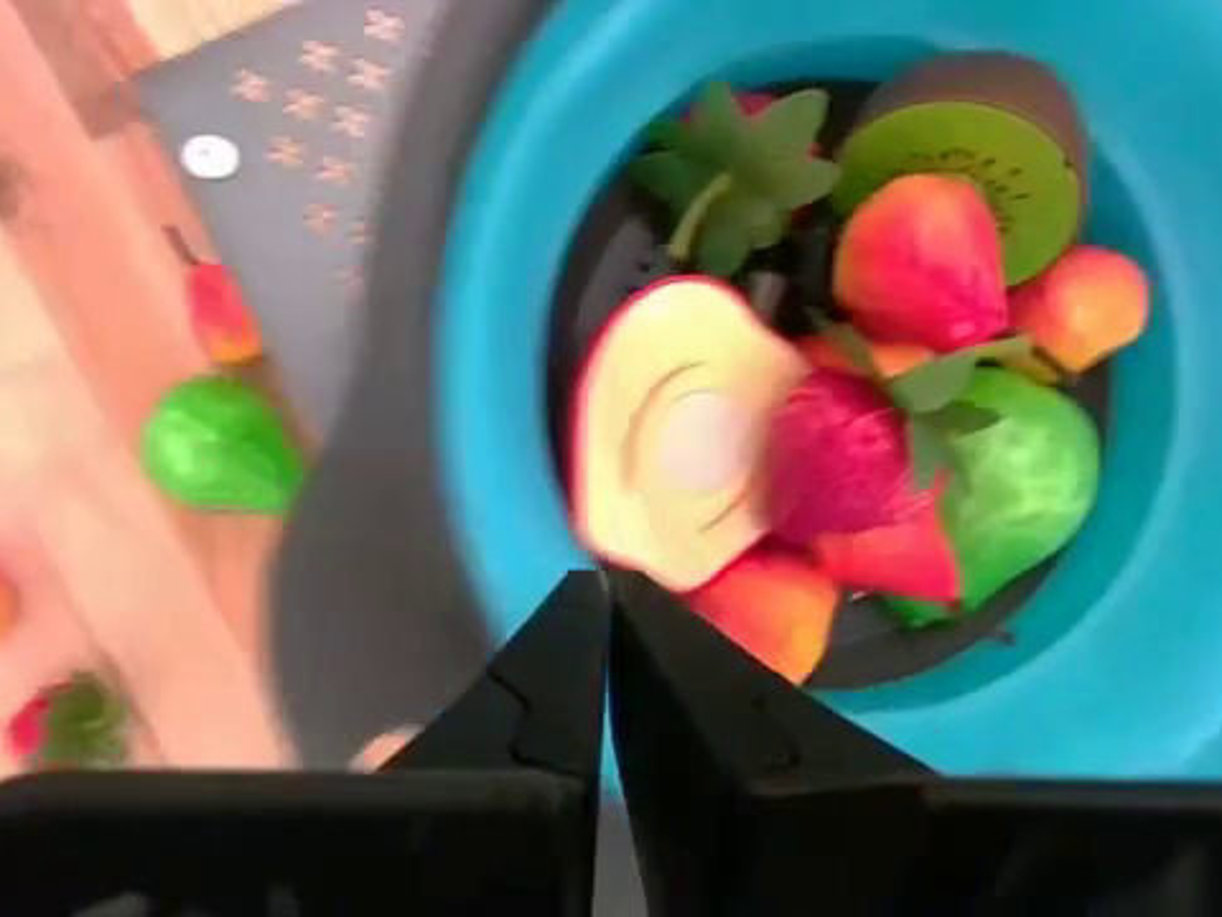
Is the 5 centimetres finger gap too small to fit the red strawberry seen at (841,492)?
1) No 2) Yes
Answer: 1)
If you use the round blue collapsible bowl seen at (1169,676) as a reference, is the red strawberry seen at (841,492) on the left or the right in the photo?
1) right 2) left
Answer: 2)
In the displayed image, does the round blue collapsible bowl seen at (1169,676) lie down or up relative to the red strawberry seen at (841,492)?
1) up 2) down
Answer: 2)
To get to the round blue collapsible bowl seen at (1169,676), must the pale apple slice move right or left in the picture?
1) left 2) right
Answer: 2)
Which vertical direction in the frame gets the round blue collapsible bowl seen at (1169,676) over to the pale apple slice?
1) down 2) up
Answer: 2)
